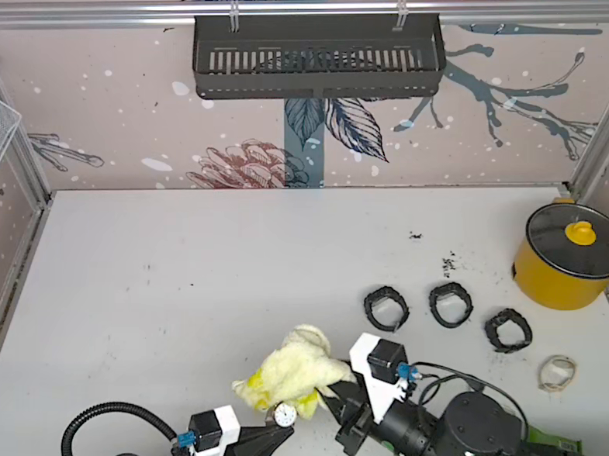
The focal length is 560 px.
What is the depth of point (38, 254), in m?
1.13
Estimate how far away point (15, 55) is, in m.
1.02
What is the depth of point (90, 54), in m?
1.04
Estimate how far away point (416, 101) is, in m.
1.12
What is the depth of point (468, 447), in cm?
49.4
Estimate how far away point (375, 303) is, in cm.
102.1
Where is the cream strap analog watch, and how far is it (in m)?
(555, 371), 0.959 m
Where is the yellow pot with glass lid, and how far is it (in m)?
(569, 250), 0.975 m
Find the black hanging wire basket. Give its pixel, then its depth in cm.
(302, 55), 107.9 cm
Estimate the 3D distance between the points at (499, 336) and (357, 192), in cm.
44.5
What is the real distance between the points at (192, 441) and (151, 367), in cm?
40.5
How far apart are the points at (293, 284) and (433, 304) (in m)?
0.26
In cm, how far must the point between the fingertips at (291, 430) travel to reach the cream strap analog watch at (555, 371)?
53.0
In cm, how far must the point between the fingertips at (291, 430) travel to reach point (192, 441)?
14.5
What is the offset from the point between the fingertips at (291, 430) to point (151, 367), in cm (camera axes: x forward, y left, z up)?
28.7, 23.5, 1.1
